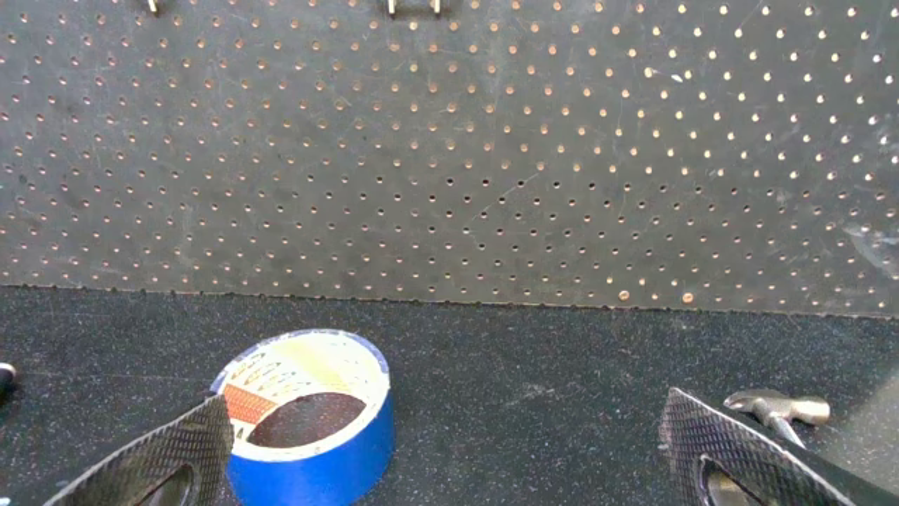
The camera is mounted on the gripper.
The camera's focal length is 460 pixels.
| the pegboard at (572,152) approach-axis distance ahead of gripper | 0.248 m |
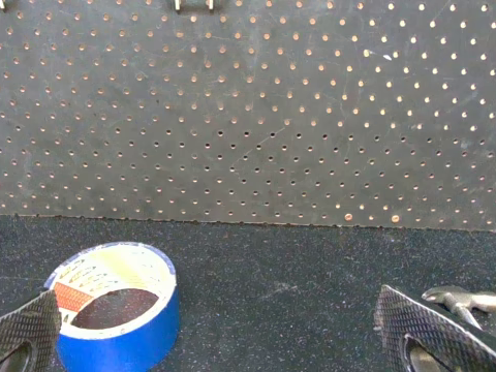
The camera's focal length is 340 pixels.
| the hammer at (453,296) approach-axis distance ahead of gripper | 0.137 m |
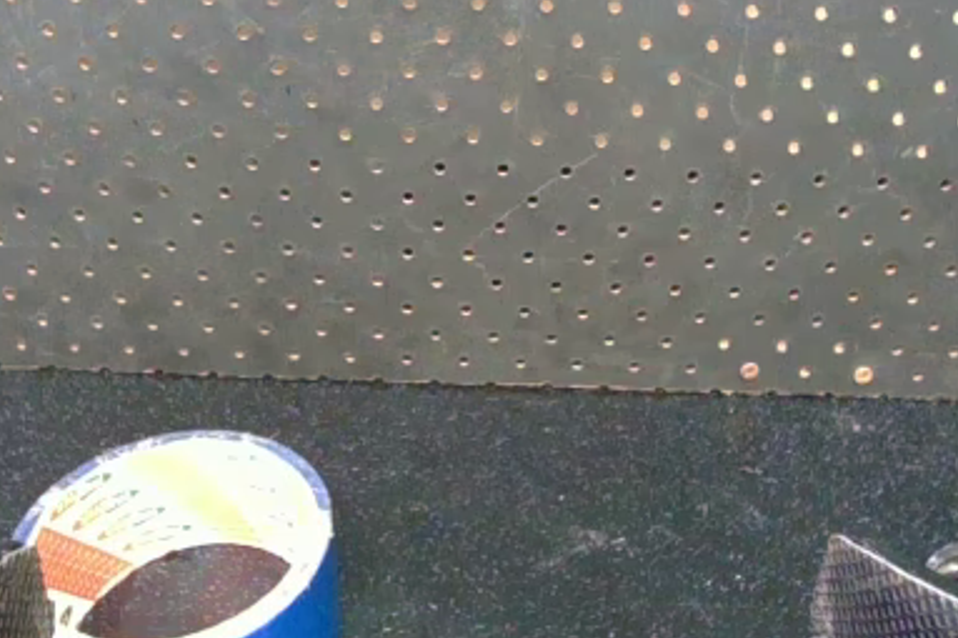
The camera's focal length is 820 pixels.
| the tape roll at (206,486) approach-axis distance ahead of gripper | 0.143 m |
